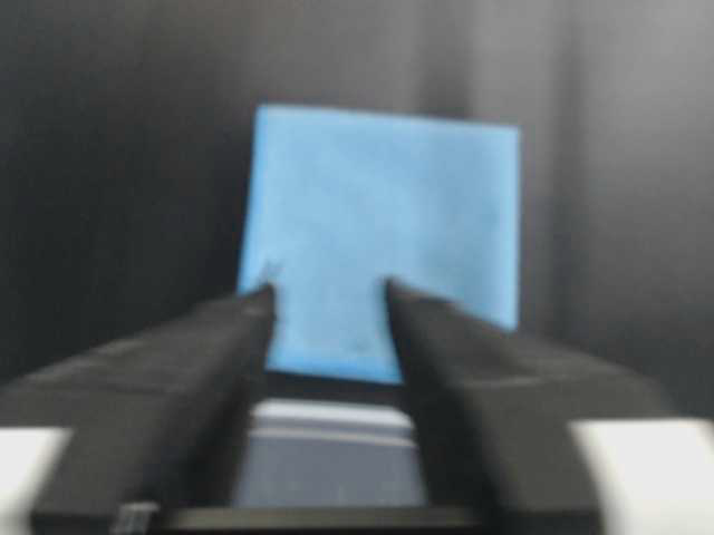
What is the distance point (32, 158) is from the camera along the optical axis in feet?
1.36

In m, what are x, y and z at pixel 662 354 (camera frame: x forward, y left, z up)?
(0.393, -0.177, -0.051)

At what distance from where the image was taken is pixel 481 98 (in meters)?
0.43

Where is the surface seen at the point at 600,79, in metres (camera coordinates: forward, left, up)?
(0.434, -0.157, 0.113)

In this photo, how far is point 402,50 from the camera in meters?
0.44

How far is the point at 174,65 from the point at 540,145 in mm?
226

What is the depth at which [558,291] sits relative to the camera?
40.2 centimetres

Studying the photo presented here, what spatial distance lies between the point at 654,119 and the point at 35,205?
37.0 cm

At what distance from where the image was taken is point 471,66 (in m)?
0.43

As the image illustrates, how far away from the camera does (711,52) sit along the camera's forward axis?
0.44 metres

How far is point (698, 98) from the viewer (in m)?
0.43

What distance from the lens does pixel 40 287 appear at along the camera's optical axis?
395 mm

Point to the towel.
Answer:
[385, 213]

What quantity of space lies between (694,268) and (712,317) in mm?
29

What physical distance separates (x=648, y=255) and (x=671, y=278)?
0.057 feet
